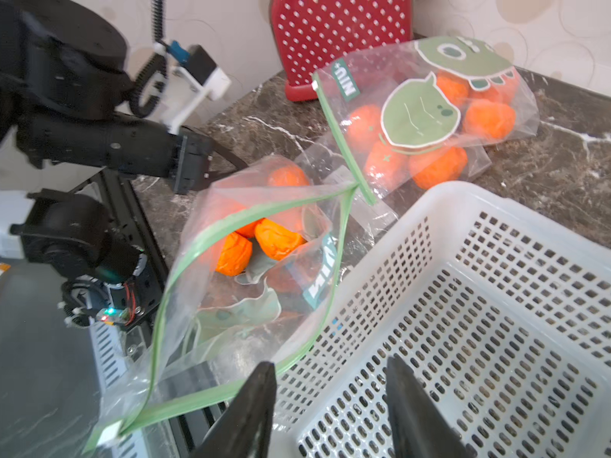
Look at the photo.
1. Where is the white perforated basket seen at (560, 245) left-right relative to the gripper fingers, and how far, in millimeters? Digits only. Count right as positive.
199
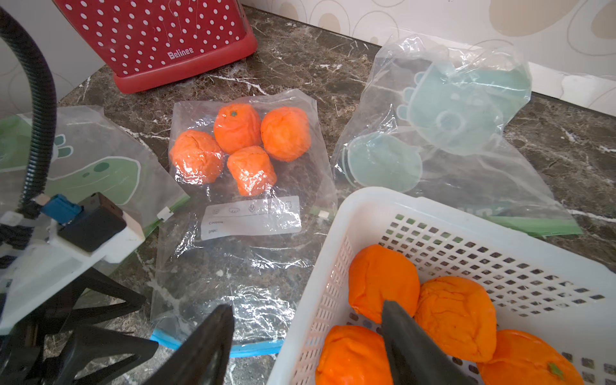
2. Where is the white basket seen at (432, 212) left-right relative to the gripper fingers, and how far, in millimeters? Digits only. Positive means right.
110
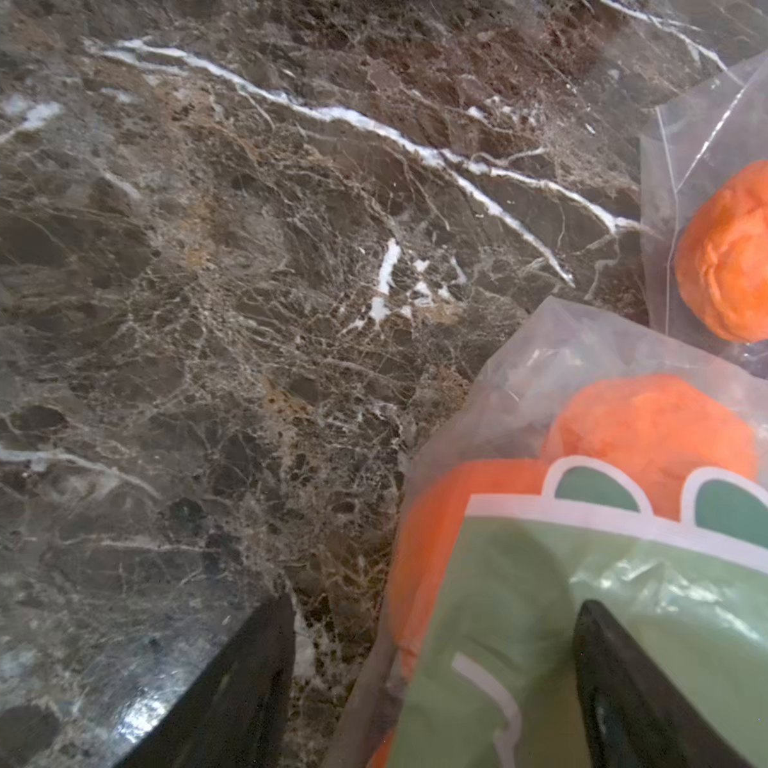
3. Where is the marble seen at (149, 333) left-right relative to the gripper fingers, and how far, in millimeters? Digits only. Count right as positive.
-103
